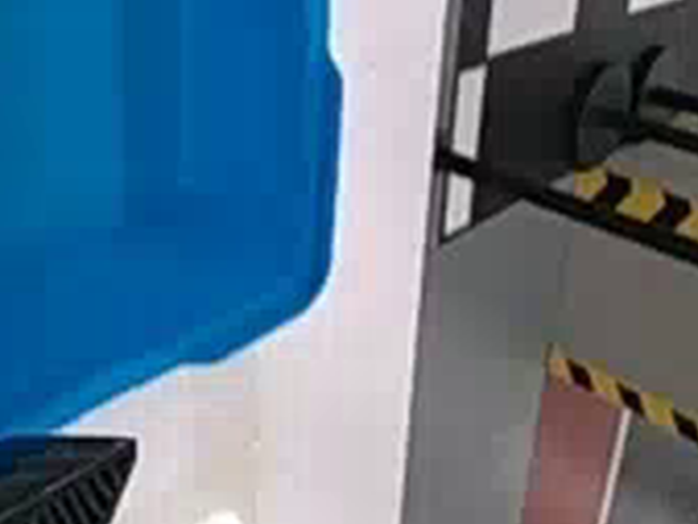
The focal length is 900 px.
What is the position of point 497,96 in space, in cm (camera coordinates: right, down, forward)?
(36.2, -40.2, 212.8)

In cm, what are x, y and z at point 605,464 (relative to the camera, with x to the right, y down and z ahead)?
(114.5, 90.3, 395.9)

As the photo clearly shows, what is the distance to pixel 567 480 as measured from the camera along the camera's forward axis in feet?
11.91

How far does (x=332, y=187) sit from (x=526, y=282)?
2286mm

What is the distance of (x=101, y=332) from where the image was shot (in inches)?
15.32

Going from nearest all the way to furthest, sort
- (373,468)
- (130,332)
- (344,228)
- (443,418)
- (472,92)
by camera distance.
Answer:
(130,332) → (344,228) → (373,468) → (472,92) → (443,418)

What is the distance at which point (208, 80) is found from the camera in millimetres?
419

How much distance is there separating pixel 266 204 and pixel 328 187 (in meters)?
0.03

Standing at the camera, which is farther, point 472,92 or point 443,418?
point 443,418

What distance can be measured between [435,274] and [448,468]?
2.501 ft

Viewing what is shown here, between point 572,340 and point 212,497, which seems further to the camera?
point 572,340

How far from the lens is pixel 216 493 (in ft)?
1.86

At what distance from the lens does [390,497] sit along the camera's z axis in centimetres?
74.6

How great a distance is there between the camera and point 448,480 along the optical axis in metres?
2.73

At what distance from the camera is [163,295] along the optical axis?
16.28 inches

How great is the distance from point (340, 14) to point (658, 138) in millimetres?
2145

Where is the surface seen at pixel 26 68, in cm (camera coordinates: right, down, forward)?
(-12.7, -7.8, 36.7)

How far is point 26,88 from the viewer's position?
37.1cm

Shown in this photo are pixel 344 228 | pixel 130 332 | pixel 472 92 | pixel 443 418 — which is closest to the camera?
pixel 130 332

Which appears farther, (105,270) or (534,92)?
(534,92)

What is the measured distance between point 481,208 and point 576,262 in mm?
621

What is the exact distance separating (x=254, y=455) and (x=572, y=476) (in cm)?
330.2

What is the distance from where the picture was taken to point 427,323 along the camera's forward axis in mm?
2272
